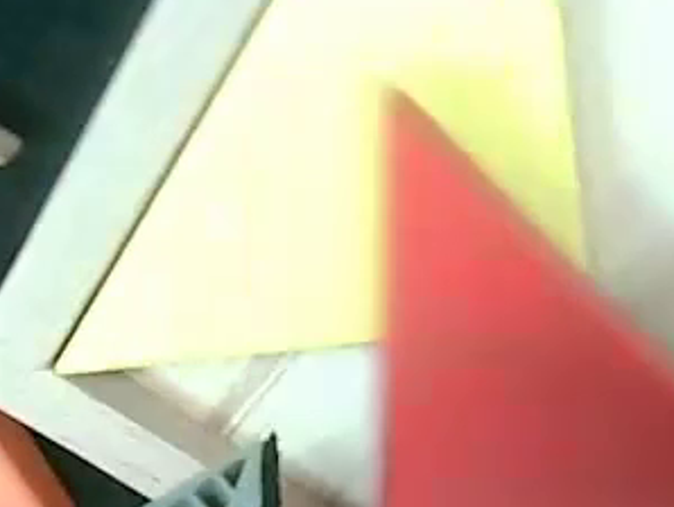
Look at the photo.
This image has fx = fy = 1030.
What is the distance between the camera and the square wooden tray at (179, 41) (centimeters)? Answer in a sentence.
Answer: Seen from the camera, the square wooden tray at (179, 41) lies at a depth of 12 cm.
Determine the distance from the yellow wooden triangle at (360, 152) to the point at (227, 453). I need it in centimeters. Answer in a sentence.
Answer: The yellow wooden triangle at (360, 152) and the point at (227, 453) are 5 cm apart.
What is the distance between the square wooden tray at (179, 41) and the point at (602, 98), measured point to point (centimeters)? Answer in a sentence.
Answer: Going straight from the square wooden tray at (179, 41) to the point at (602, 98) covers 5 cm.
Which is farther away in this picture, the yellow wooden triangle at (360, 152) or the point at (139, 397)? Answer in a sentence.
Answer: Out of the yellow wooden triangle at (360, 152) and the point at (139, 397), the one further from the camera is the point at (139, 397).
In three-dimensional space, how far apart are the point at (50, 241) and the point at (139, 397) (centimeters)? Answer in a sentence.
Answer: The Euclidean distance from the point at (50, 241) to the point at (139, 397) measures 3 cm.
How much extra depth does the point at (73, 401) have over the point at (478, 243) (centimeters)? Answer in a sentence.
Answer: In this image, the point at (73, 401) is behind the point at (478, 243) by roughly 3 cm.
Report the depth value at the point at (227, 453). I need it in centimeters. Answer in a sentence.
Answer: In this image, the depth of the point at (227, 453) is roughly 15 cm.
